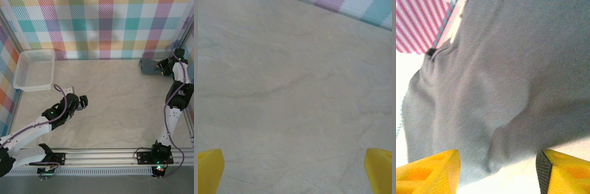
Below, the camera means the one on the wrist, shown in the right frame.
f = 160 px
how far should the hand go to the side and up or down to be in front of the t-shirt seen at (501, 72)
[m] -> right by 0.004 meters, then up by 0.028 meters
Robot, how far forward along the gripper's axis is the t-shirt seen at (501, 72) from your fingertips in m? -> 0.075 meters
